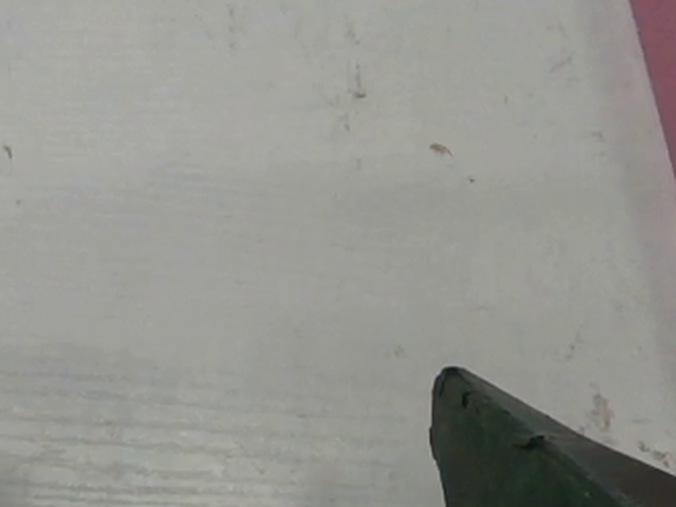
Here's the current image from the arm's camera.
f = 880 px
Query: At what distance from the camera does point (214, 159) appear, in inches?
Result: Approximately 9.2 inches.
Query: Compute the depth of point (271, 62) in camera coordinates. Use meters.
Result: Approximately 0.249 meters.
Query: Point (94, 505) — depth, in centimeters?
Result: Approximately 19.5 centimeters.
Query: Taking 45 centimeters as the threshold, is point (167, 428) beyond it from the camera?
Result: No.
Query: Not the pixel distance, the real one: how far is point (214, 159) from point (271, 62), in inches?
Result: Approximately 1.4 inches.
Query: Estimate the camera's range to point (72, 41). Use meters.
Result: Approximately 0.241 meters.
